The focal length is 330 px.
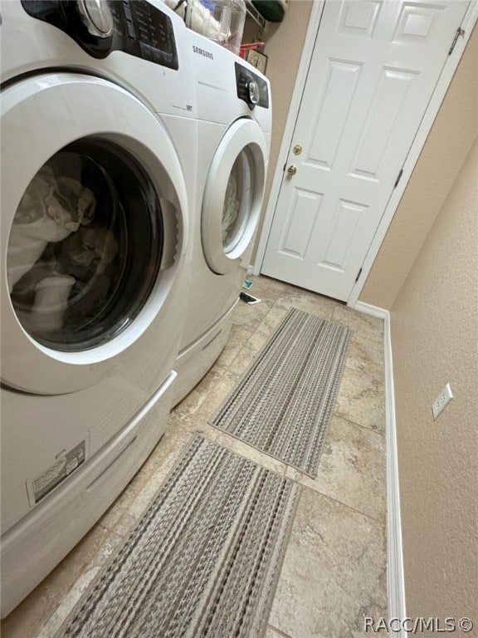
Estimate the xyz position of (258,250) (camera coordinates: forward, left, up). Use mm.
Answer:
(2506, -148, 518)

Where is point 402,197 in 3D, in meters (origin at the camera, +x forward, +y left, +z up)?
(2.05, -1.01, 0.75)

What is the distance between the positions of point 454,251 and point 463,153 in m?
0.85

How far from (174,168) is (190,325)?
1.68 feet

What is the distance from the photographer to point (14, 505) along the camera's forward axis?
55cm

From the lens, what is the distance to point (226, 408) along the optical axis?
1.35 m

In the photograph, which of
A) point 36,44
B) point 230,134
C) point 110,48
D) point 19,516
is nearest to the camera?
point 36,44

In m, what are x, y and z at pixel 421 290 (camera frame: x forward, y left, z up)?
(1.70, -0.94, 0.15)

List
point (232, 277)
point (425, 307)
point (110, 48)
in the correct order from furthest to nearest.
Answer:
point (425, 307) > point (232, 277) > point (110, 48)

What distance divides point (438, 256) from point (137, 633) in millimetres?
1791

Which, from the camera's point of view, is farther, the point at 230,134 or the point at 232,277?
the point at 232,277

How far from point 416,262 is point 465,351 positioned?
4.14 feet

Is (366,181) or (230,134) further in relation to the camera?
(366,181)

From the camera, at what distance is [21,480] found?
21.3 inches

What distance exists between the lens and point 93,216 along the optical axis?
646 millimetres

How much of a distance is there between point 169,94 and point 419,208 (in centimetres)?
190

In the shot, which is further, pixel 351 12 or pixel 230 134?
pixel 351 12

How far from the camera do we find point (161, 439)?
3.81ft

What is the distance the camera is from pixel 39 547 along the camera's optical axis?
0.66m

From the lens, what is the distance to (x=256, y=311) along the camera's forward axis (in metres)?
2.10

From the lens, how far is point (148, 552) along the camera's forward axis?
86 centimetres

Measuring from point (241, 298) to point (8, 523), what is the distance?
1749 millimetres

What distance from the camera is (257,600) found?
83cm
